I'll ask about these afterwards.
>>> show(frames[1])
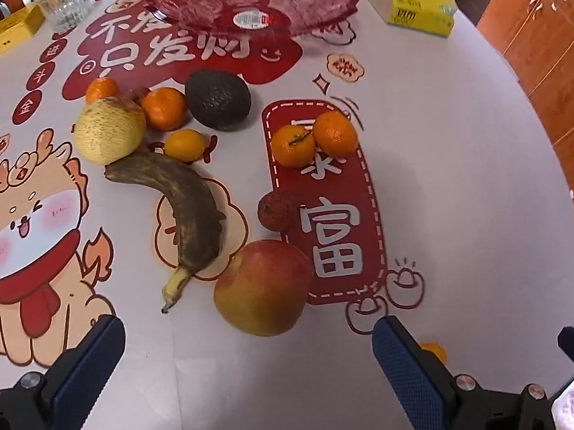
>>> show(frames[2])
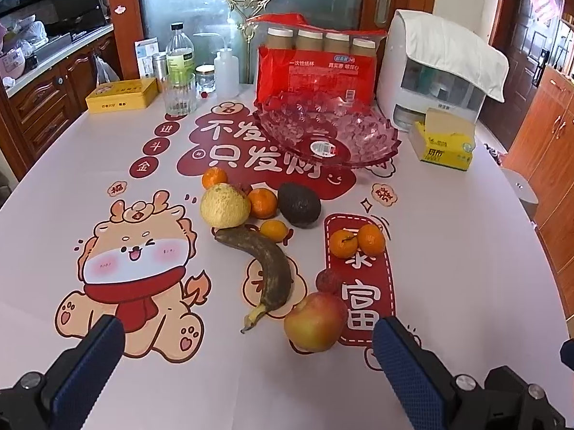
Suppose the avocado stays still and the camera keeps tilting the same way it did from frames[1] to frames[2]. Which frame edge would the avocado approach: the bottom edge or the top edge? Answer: the bottom edge
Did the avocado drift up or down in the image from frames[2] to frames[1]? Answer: up
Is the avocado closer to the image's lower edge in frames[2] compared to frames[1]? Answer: yes
